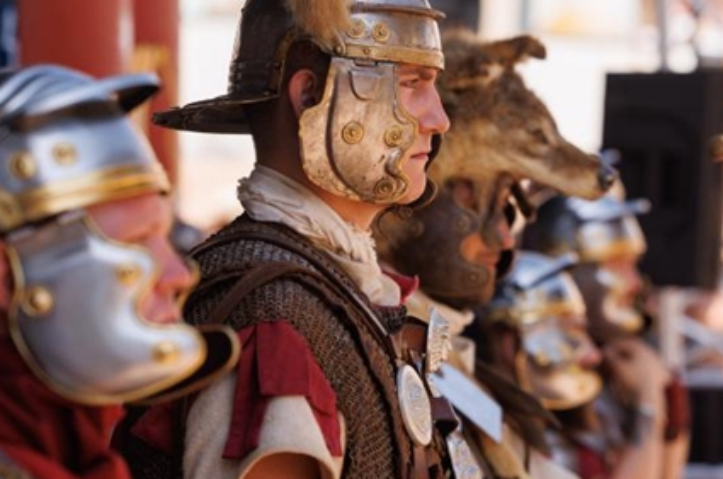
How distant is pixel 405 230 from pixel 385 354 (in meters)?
2.19

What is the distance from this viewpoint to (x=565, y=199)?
1440 centimetres

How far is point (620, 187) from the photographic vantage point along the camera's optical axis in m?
14.9

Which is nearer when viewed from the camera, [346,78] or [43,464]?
[43,464]

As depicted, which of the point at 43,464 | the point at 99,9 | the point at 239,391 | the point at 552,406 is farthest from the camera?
the point at 552,406

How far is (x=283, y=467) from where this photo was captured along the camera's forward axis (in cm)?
607

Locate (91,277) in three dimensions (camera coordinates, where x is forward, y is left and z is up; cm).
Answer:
(461, 31, -4)

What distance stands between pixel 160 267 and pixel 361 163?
208 centimetres

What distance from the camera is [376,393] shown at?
21.6 ft

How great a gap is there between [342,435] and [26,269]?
5.48ft

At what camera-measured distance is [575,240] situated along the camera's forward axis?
1415cm

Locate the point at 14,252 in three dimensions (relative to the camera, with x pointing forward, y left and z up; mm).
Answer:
(4651, 402, -15)

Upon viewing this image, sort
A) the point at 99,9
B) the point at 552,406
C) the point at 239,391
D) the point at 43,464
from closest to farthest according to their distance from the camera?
the point at 43,464 < the point at 239,391 < the point at 99,9 < the point at 552,406

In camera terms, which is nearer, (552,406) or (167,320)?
(167,320)

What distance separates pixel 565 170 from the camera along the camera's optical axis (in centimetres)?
914

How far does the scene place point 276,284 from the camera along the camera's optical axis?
6507 millimetres

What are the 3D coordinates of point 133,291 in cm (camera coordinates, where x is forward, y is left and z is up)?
(465, 26, -6)

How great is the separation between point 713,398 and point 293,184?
11.5 m

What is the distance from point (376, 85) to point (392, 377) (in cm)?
53

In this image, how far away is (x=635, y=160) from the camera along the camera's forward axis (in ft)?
48.7

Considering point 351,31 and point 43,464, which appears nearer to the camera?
point 43,464

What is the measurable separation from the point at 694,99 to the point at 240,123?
7.49 meters

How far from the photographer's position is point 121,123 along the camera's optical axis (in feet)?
15.9
